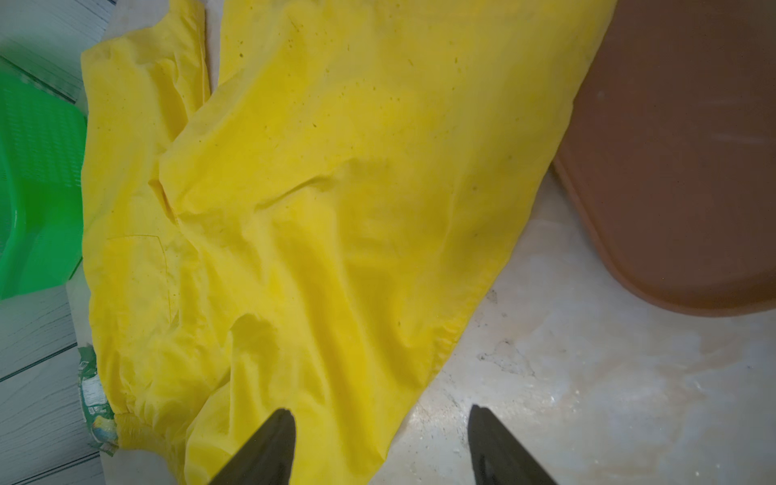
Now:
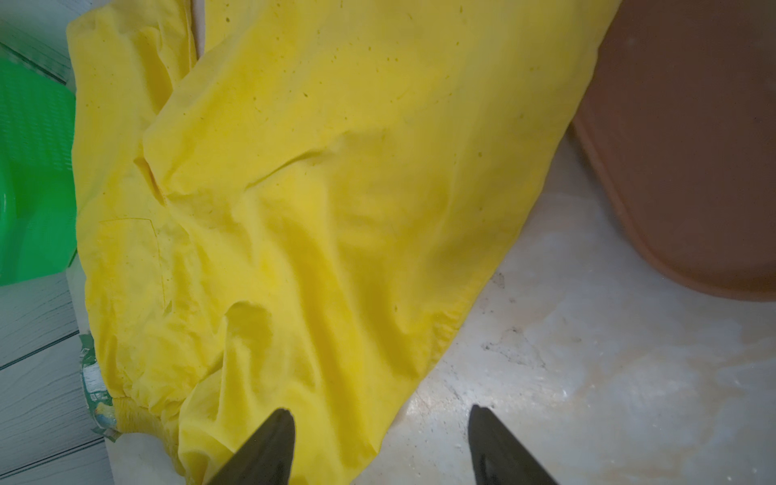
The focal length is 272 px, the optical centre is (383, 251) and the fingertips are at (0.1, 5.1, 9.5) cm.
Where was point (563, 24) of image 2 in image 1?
[542, 81]
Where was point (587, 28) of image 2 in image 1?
[562, 84]
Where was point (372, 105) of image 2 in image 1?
[376, 138]
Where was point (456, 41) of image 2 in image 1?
[451, 87]
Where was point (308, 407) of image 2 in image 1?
[317, 419]
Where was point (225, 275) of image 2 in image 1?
[233, 291]
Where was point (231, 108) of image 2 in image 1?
[244, 136]
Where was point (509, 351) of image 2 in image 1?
[502, 361]
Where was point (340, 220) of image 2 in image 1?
[347, 241]
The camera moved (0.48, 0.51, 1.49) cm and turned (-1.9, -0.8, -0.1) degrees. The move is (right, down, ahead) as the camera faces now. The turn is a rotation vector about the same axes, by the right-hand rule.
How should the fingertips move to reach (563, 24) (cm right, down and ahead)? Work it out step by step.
Match in image 1: (542, 81)
Lens distortion: small
Corrected for the turn = (542, 81) rotated by (1.9, 0.8, 0.1) degrees = (551, 67)
Shift in y = 67 - 24 = 43 px
Pixels from centre = 67 - 251 = -184 px
Depth = (focal length * move down - pixels from centre * move ahead) / shift = (272 * 0.51 - (-184) * 1.49) / 43 = (138.72 - (-274.16)) / 43 = 412.88 / 43 = 9.6 cm
Right of the camera: about 6.4 cm
Down from the camera: about -7.5 cm
From the fingertips = (right, down, depth) - fingertips = (6.4, -7.5, 9.6) - (0.1, 5.1, 9.5) = (6.3, -12.6, 0.1) cm
Is that point where the fingertips would close? no
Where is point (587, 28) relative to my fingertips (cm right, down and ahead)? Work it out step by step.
Match in image 1: (562, 84)
Lens distortion: small
Corrected for the turn = (562, 84) rotated by (1.9, 0.8, 0.1) degrees = (572, 70)
Shift in y = 70 - 28 = 42 px
Pixels from centre = 70 - 251 = -181 px
Depth = (focal length * move down - pixels from centre * move ahead) / shift = (272 * 0.51 - (-181) * 1.49) / 42 = (138.72 - (-269.69)) / 42 = 408.41 / 42 = 9.7 cm
Right of the camera: about 7.3 cm
Down from the camera: about -7.5 cm
From the fingertips = (right, down, depth) - fingertips = (7.3, -7.5, 9.7) - (0.1, 5.1, 9.5) = (7.2, -12.6, 0.2) cm
Is that point where the fingertips would close? no
